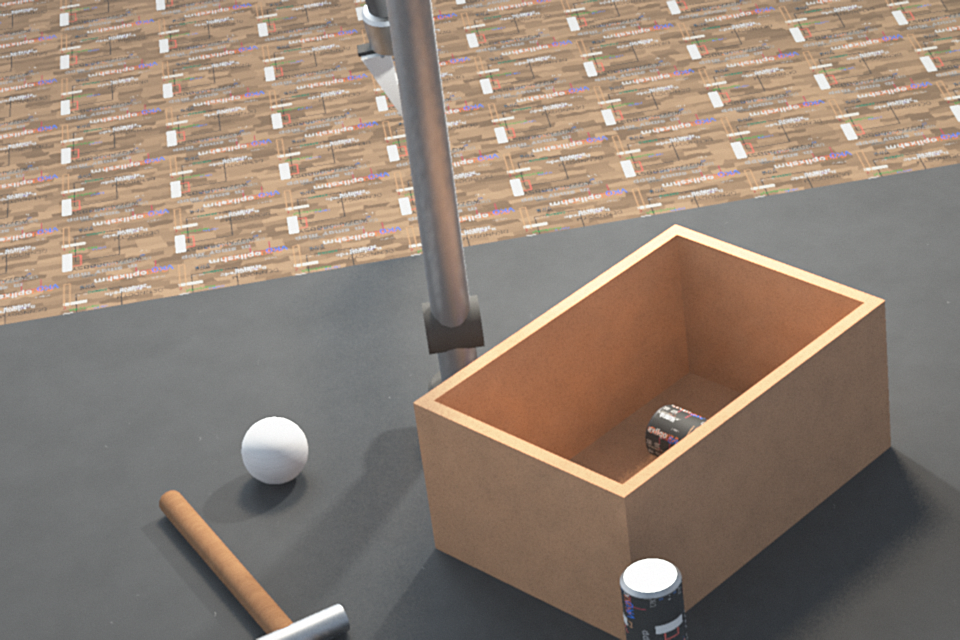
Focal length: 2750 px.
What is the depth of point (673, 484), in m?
2.446
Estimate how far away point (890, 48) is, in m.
5.151
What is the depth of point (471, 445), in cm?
252.4
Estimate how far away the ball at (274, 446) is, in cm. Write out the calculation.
Real size ≈ 6.5 cm
Opposite edges: (274, 418), (274, 483)
Size in the image = 483 - 418 = 65 px
Depth = focal length × real size / size in the image = 2750 × 6.5 / 65 = 275.0 cm
